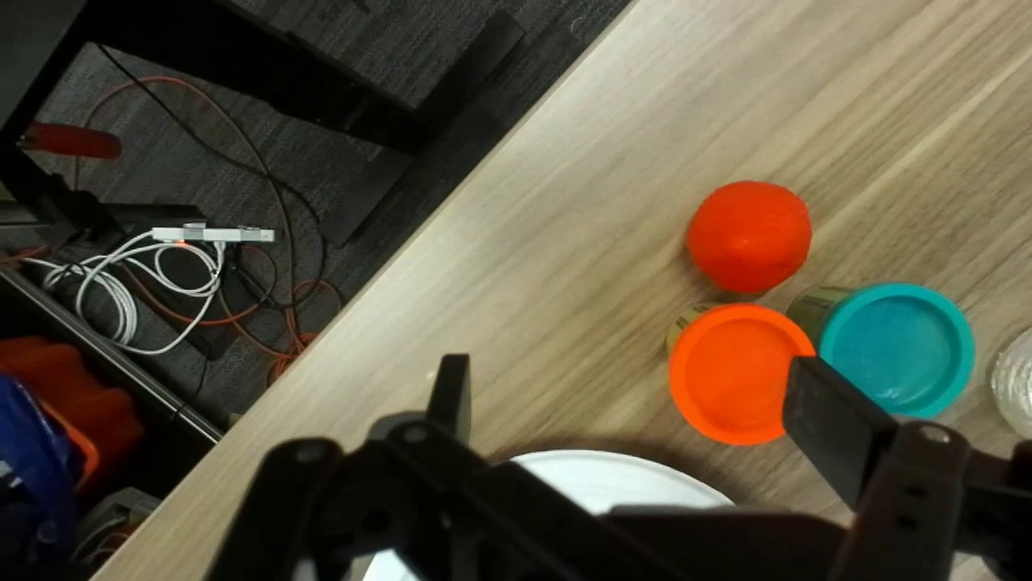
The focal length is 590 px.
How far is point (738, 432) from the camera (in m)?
0.213
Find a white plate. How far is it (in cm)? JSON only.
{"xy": [603, 478], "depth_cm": 25.9}
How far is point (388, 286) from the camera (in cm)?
27.4
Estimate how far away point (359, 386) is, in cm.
28.2
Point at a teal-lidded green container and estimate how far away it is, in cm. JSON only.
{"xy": [887, 329], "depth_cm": 20.8}
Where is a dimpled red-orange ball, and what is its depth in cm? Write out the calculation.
Location: (746, 239)
Edge pixels: (712, 278), (790, 191)
Apparent size = √((790 − 712)² + (278 − 191)²) = 117 px
True size ≈ 4.3 cm
Distance = focal length × true size / apparent size = 590 × 4.3 / 117 = 21.7 cm
